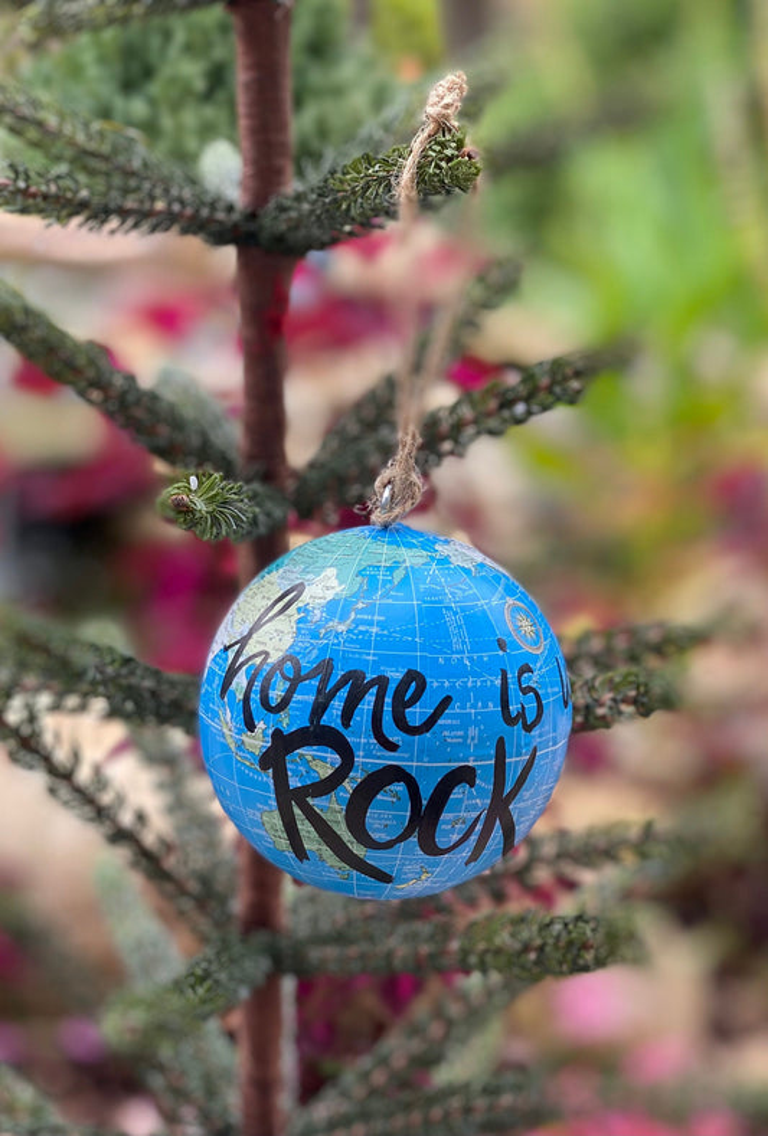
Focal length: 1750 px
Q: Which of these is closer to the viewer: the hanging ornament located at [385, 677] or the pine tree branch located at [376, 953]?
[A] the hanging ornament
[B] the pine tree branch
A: A
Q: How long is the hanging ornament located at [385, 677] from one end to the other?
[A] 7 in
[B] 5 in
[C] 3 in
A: A
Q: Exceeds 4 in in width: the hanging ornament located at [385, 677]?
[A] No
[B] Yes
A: A
